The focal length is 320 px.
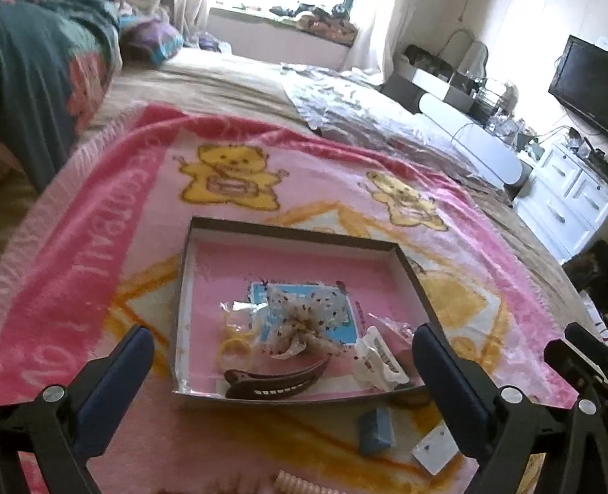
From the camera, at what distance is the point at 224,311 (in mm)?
330

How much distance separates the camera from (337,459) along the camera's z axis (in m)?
0.24

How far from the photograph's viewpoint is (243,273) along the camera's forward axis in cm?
37.8

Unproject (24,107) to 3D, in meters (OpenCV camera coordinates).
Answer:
(-0.335, -0.170, 0.244)

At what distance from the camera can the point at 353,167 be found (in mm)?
716

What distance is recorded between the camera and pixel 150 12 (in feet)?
4.78

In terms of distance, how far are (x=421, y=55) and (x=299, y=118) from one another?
244.3 cm

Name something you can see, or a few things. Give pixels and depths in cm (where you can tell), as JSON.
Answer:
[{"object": "cream coil tie", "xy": [316, 493]}, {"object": "blue clip", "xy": [375, 431], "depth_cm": 25.0}, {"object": "blanket", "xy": [102, 243], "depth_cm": 34.0}, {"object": "earring card", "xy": [434, 452], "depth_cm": 25.6}, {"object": "TV", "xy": [607, 94]}, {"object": "shallow cardboard box", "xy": [200, 243], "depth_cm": 38.9}]

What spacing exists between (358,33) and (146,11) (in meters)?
1.86

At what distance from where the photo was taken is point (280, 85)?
114.9cm

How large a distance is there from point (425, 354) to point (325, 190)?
51.8 cm

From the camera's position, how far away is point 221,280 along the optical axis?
36.1 cm

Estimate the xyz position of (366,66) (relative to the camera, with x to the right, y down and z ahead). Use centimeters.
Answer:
(59.8, -165.5, 255.2)

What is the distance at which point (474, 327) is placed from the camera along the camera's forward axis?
1.458 ft

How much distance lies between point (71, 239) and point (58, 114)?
0.18m

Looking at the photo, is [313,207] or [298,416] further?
[313,207]

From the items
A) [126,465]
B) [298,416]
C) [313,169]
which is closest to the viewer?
[126,465]

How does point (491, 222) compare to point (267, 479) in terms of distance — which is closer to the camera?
point (267, 479)
